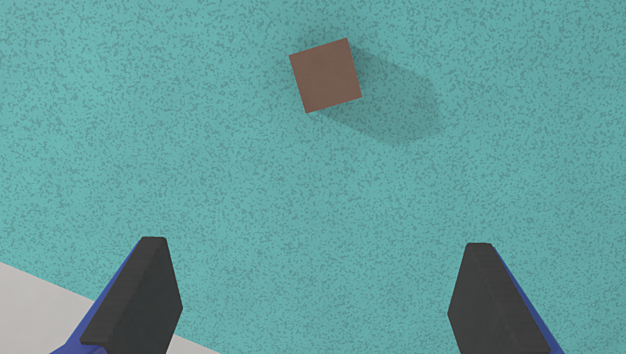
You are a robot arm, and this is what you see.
Of the block at column 325, row 75 and the spot at column 458, row 160, which is a longer way from the camera?
1) the block at column 325, row 75
2) the spot at column 458, row 160
2)
Please tell me the depth of the spot at column 554, row 172 as seen from the camera.
1) 11.3 centimetres
2) 112.8 centimetres
3) 24.3 centimetres
4) 52.3 centimetres
3)
depth of the spot at column 619, row 136
1) 12.8 centimetres
2) 81.0 centimetres
3) 23.6 centimetres
4) 43.8 centimetres
3)
Can you measure the spot at column 559, row 105 to the block at column 325, row 75?
1) 6.3 centimetres
2) 4.2 centimetres
3) 14.5 centimetres
4) 9.6 centimetres
3)
